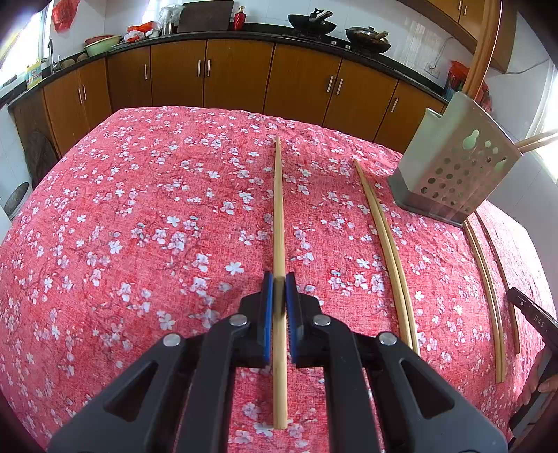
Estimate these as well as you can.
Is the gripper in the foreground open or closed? Nearly closed
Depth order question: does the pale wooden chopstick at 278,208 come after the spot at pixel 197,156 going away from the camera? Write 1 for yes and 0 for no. 0
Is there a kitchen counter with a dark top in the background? Yes, there is
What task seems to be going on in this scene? Robot grippers seem to be picking up chopsticks from the table, perhaps to put them in the holder.
